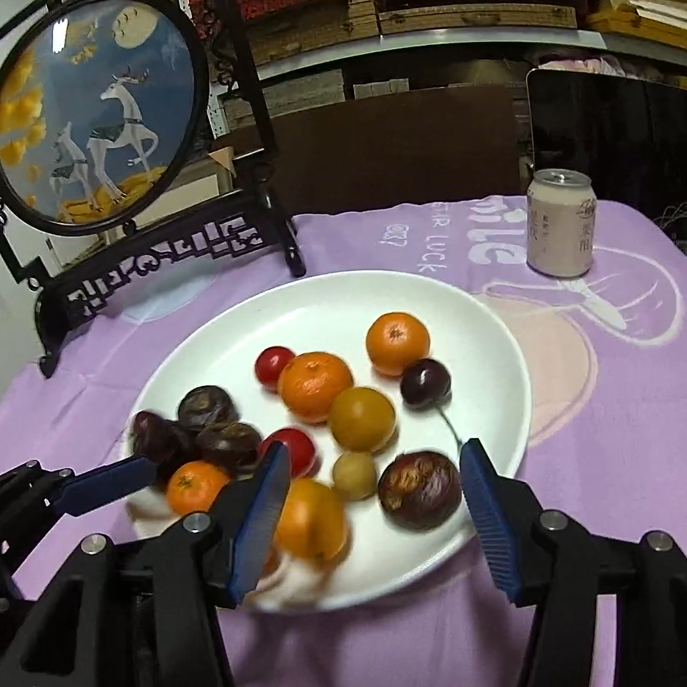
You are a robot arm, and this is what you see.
**Suppose the blurred mandarin at (x=312, y=523) stays put and the dark cherry at (x=425, y=383) gets nudged away from it. Seen from the camera, does the dark cherry at (x=425, y=383) slide right or left?**
right

**From the camera's view, is it untrue that the blurred mandarin at (x=312, y=523) is not to the left of the dark brown fruit at (x=420, y=489)?**
yes

**Relative to the black carved stand at (x=92, y=116), is the camera's pointing error a rightward one?**
yes

**Turn the image a quarter turn anticlockwise: which of the blurred mandarin at (x=312, y=523) or the dark cherry at (x=425, y=383) is then nearer the right-hand edge?**
the blurred mandarin

